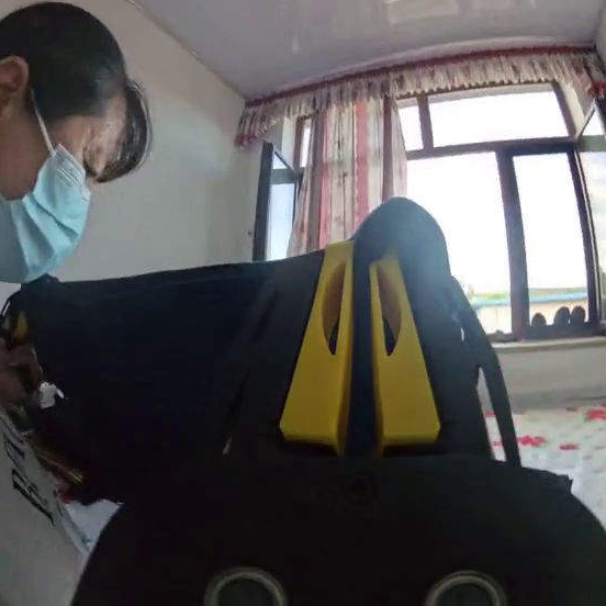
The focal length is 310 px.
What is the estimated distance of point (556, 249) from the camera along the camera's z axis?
1749 millimetres

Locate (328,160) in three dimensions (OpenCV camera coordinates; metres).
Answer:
(0.185, -1.104, 2.245)

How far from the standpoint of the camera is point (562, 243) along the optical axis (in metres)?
1.72

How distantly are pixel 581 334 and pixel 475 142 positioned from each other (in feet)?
5.46

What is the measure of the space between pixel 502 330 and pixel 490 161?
50.92 inches

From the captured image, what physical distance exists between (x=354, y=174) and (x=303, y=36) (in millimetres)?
1154

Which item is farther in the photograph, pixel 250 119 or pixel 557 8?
pixel 250 119

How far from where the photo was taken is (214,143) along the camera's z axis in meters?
2.34

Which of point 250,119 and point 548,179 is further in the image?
point 250,119

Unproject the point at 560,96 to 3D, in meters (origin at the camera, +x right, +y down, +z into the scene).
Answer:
(1.990, -1.557, 1.488)

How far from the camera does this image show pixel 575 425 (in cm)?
121.3

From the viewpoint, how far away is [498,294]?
1955mm

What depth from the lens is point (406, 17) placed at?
1.44 m

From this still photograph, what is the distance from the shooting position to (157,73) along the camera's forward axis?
68.23 inches

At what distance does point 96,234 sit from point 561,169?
3258 mm

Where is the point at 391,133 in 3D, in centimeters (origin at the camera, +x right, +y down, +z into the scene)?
(64.3, -125.6, 200.9)

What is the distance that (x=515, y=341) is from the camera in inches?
72.42

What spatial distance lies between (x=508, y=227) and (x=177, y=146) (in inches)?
100.49

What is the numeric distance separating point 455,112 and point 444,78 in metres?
0.33

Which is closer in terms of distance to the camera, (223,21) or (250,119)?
(223,21)

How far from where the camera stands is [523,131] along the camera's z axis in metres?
1.73
